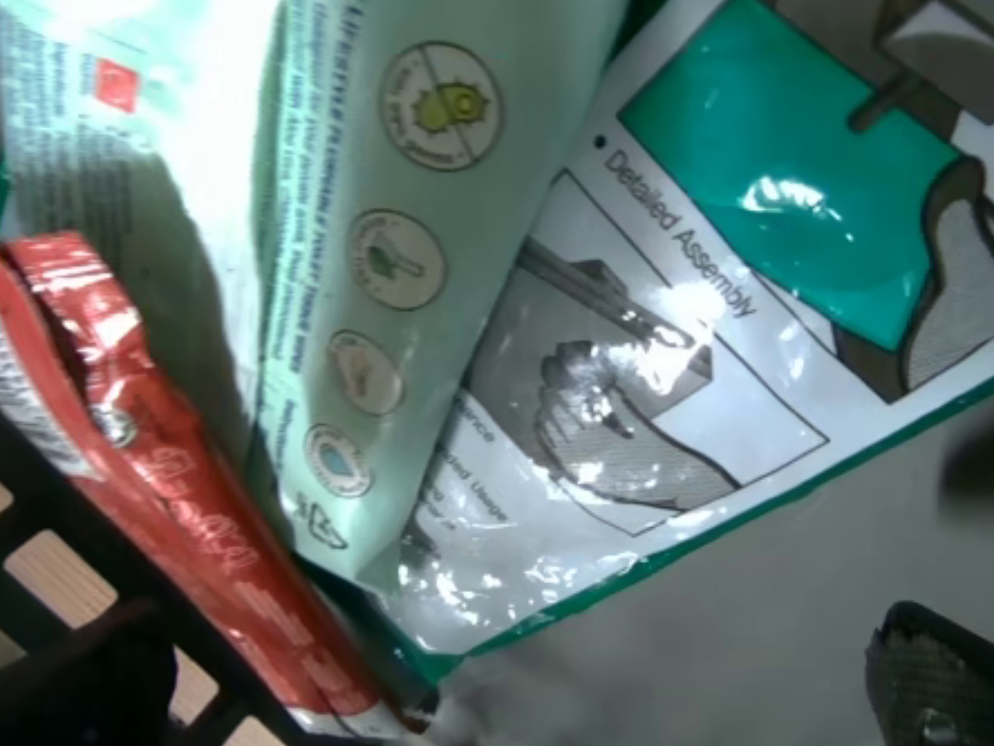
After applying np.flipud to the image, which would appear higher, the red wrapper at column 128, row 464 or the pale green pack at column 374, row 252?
the red wrapper
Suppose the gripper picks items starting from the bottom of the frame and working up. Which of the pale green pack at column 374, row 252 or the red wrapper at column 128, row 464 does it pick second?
the pale green pack
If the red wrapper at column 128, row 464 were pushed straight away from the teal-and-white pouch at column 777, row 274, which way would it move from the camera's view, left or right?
left
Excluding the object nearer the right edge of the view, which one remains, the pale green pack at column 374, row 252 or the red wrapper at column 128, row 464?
the red wrapper
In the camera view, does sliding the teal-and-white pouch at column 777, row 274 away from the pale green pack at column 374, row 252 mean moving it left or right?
right
